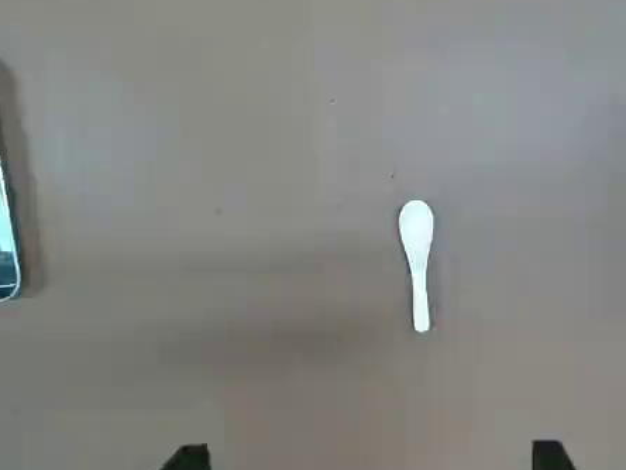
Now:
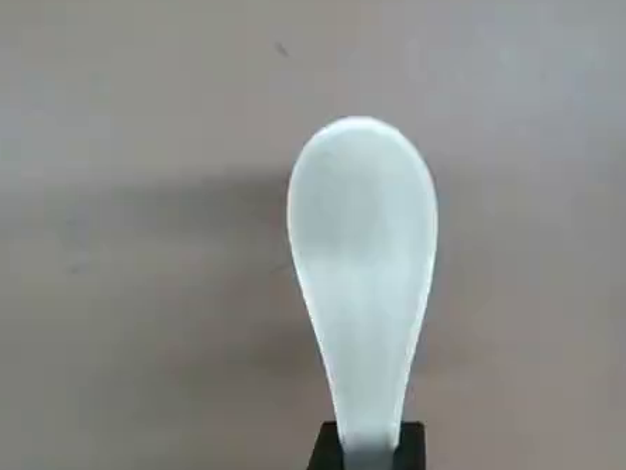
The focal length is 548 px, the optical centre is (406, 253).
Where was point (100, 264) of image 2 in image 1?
[230, 207]
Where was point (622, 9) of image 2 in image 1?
[499, 80]
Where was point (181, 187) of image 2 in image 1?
[276, 166]
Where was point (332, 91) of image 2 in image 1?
[355, 118]
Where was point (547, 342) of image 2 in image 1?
[468, 251]
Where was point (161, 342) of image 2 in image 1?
[259, 251]
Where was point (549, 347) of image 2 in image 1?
[468, 254]
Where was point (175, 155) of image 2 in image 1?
[274, 150]
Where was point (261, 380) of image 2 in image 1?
[313, 273]
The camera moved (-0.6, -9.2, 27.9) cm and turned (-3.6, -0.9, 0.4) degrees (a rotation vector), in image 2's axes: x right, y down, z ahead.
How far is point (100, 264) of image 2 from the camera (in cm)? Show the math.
Match in image 1: (230, 207)
Lens distortion: small
With the camera's turn undone = (230, 207) rotated by (3.6, 0.9, -0.4) degrees = (238, 174)
Parallax in x = 238 - 100 = 138 px
Pixels from centre = 238 - 406 = -168 px
Depth = (focal length × move right - pixels from centre × move ahead) / parallax = (548 × (-0.6) - (-168) × 27.9) / 138 = (-328.8 - (-4687.2)) / 138 = 4358.4 / 138 = 31.6 cm
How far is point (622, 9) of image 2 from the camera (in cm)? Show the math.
Match in image 1: (499, 80)
Lens distortion: small
With the camera's turn undone = (499, 80) rotated by (3.6, 0.9, -0.4) degrees = (509, 40)
Parallax in x = 509 - 622 = -113 px
Pixels from centre = 509 - 406 = 103 px
Depth = (focal length × move right - pixels from centre × move ahead) / parallax = (548 × (-0.6) - 103 × 27.9) / (-113) = (-328.8 - 2873.7) / (-113) = -3202.5 / (-113) = 28.3 cm
